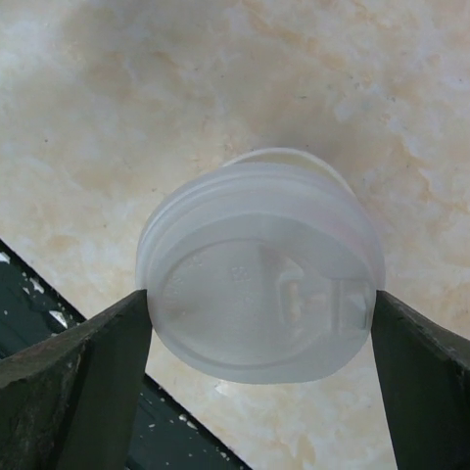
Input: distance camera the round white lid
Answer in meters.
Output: 0.130
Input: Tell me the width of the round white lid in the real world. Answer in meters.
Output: 0.077
